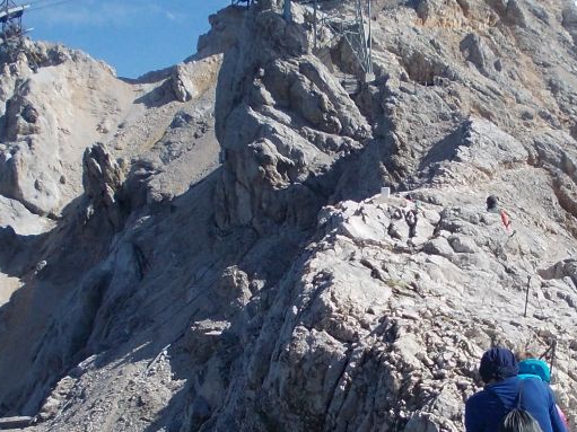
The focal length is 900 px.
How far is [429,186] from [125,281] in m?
24.5

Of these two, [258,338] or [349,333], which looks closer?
[349,333]

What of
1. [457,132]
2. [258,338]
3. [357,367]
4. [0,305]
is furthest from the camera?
[0,305]

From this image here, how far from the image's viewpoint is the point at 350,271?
16062 millimetres

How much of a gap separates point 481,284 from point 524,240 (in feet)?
13.4

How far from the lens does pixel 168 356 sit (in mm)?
35816

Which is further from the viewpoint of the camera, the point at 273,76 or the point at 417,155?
the point at 273,76

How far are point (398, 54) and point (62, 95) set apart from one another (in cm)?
4077

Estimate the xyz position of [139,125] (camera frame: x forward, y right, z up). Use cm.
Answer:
(7250, -1123, 674)

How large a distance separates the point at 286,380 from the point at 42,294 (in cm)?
4175

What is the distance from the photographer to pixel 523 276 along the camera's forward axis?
1763cm

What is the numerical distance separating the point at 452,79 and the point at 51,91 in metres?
46.0

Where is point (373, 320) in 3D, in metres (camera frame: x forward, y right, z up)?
(14.78, 1.40, -1.73)

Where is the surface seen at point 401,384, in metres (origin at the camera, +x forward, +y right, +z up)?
(13.01, 1.65, -2.46)

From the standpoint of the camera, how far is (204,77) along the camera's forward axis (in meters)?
76.0

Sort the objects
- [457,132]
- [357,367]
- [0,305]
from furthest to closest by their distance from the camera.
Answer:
[0,305], [457,132], [357,367]

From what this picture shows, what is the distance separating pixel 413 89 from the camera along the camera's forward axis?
110 ft

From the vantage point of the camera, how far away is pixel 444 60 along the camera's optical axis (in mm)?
39401

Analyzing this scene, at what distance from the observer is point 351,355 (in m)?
14.3

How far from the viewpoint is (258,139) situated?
39273mm

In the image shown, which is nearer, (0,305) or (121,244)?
(121,244)

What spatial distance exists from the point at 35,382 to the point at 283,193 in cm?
1696

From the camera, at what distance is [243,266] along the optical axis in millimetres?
36596
